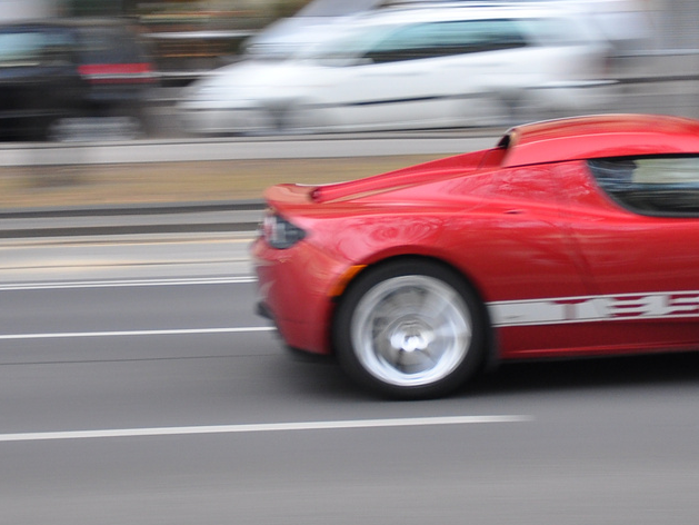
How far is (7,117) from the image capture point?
680 inches

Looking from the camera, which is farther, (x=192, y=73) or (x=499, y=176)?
(x=192, y=73)

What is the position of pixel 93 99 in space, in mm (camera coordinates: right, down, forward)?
(-2863, -1830, 17807)

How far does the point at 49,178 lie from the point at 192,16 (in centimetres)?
1015

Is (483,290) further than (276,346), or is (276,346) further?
(276,346)

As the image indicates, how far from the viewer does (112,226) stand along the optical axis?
12.5 m

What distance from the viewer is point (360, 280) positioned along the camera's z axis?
6.87m

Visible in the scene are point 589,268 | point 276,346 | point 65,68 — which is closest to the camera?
point 589,268

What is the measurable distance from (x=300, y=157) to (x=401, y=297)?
26.3ft

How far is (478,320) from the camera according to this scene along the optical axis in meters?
6.92

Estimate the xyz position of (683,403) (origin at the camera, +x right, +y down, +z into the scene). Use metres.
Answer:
(1.42, 0.60, 6.71)

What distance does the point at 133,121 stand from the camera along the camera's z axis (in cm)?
1771

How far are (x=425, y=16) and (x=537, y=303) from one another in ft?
34.4

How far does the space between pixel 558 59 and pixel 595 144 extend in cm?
971

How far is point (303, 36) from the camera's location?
58.2 ft

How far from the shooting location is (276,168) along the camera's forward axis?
47.2ft

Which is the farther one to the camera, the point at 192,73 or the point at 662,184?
the point at 192,73

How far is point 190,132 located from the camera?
17703 mm

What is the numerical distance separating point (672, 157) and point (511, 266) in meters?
0.88

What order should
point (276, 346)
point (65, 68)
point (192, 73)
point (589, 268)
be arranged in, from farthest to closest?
point (192, 73) → point (65, 68) → point (276, 346) → point (589, 268)

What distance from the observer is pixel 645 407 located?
6.69m

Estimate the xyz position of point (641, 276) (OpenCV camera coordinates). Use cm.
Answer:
(126, 6, 678)

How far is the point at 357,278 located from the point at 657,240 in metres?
1.31
